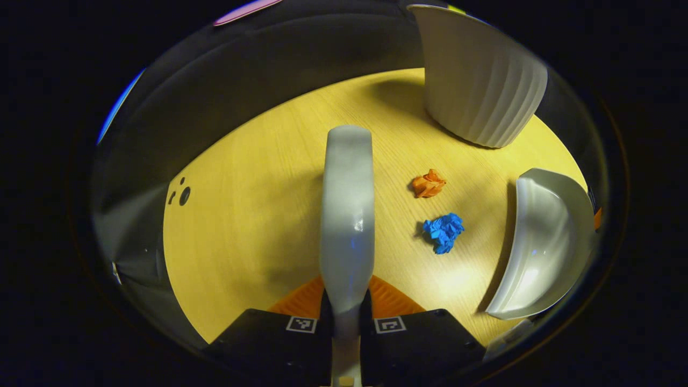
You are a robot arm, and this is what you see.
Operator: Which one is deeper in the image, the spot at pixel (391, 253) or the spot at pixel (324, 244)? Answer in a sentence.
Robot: The spot at pixel (391, 253) is the more distant one.
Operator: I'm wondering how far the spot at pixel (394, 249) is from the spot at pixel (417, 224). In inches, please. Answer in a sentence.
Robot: That's roughly 1.6 in.
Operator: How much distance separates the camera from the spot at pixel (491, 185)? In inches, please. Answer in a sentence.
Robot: The depth is 7.1 in.
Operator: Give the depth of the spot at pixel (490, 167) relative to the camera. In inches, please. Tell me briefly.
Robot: Depth: 7.5 in.
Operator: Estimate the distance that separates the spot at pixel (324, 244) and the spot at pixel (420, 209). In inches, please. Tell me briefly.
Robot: Just about 5.2 in.
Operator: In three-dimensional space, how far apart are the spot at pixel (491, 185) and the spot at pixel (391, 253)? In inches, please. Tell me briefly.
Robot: ~7.3 in
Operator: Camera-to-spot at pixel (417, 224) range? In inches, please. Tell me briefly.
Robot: Looks like 7.0 in.
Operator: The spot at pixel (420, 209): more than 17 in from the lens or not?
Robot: no
